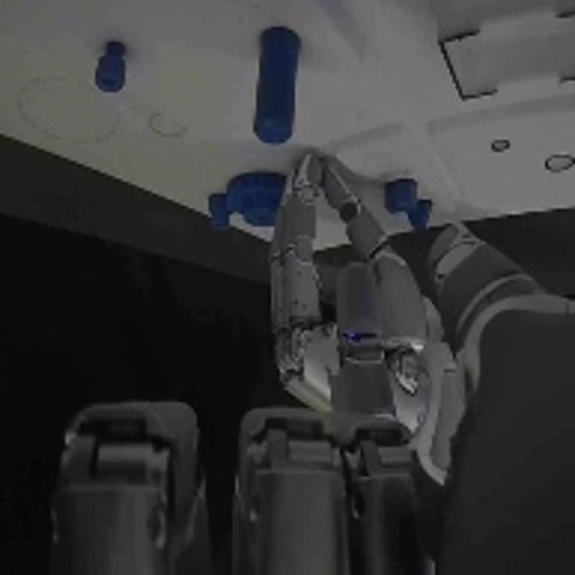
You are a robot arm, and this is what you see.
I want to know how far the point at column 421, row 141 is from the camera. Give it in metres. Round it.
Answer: 0.25 metres
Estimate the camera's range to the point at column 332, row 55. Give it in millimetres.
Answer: 177 millimetres
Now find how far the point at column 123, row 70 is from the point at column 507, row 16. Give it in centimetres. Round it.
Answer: 16 centimetres
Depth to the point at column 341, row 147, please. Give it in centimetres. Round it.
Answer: 27 centimetres
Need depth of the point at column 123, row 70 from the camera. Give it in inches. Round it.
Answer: 7 inches
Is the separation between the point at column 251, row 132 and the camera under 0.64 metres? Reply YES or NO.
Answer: YES
